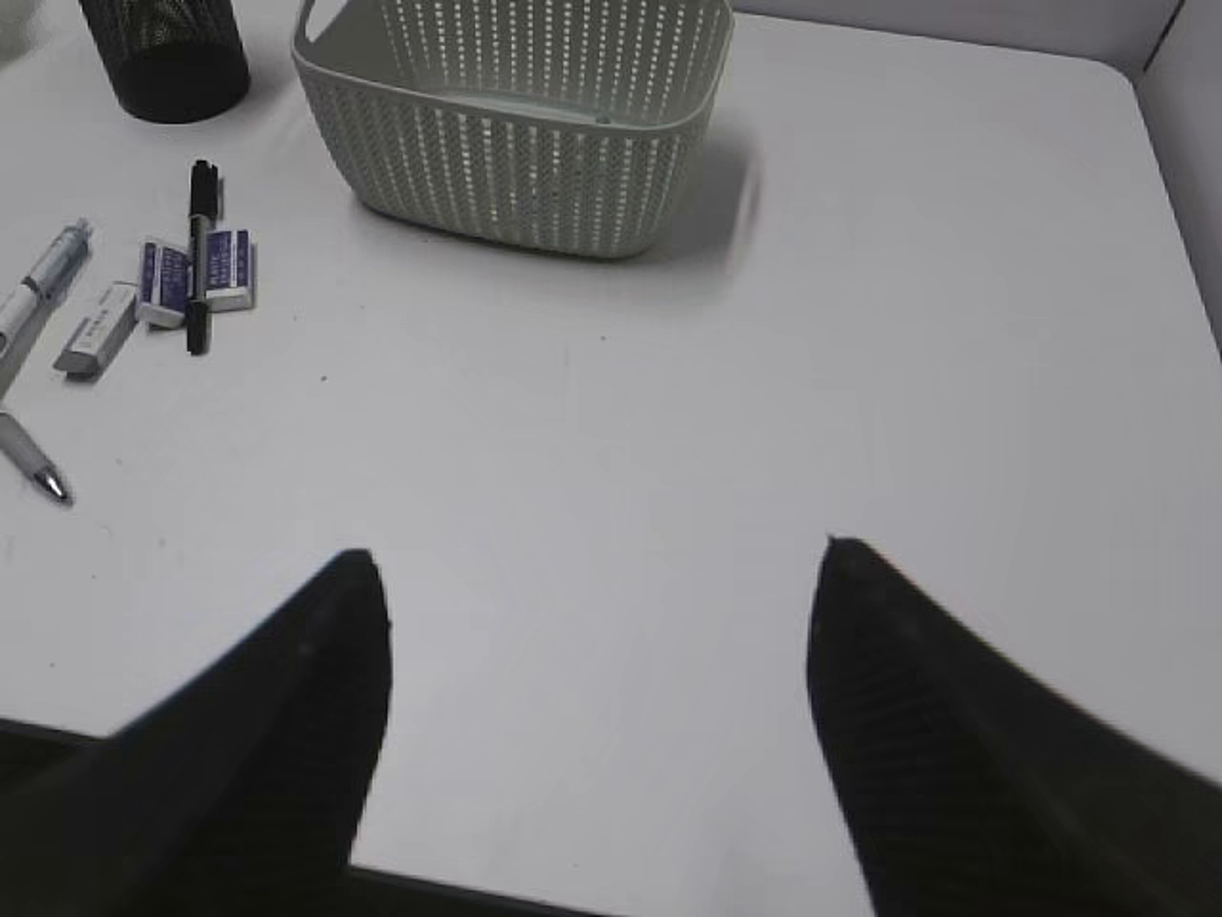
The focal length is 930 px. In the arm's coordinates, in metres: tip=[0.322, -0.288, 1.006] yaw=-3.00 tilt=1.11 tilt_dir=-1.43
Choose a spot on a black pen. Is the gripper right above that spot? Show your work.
Black pen: at (195, 251)
Spot straight below the gripper: below the image
Offset right in the image ≈ -0.200 m
Offset up in the image ≈ 0.311 m
Image right, in the arm's axes = (cos(yaw), sin(yaw)) = (cos(-3.00), sin(-3.00)) = (-0.990, -0.141)
Image up, in the arm's axes = (-sin(yaw), cos(yaw)) = (0.141, -0.990)
Move = offset right × image right + offset up × image up = -0.200 × (-0.990, -0.141) + 0.311 × (0.141, -0.990) = (0.242, -0.280) m
Goal = tip + move = (0.322, -0.288) + (0.242, -0.280) = (0.564, -0.568) m
Length of the move = √(0.242² + (-0.280)²) = 0.370 m
Lined up (within 0.02 m)? 0.370 ≥ 0.02, so no
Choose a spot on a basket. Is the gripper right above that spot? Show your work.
Basket: at (516, 117)
Spot straight below the gripper: below the image
Offset right in the image ≈ -0.035 m
Offset up in the image ≈ 0.311 m
Image right, in the arm's axes = (cos(yaw), sin(yaw)) = (cos(-3.00), sin(-3.00)) = (-0.990, -0.141)
Image up, in the arm's axes = (-sin(yaw), cos(yaw)) = (0.141, -0.990)
Move = offset right × image right + offset up × image up = -0.035 × (-0.990, -0.141) + 0.311 × (0.141, -0.990) = (0.079, -0.303) m
Goal = tip + move = (0.322, -0.288) + (0.079, -0.303) = (0.401, -0.591) m
Length of the move = √(0.079² + (-0.303)²) = 0.313 m
Lined up (within 0.02 m)? 0.313 ≥ 0.02, so no
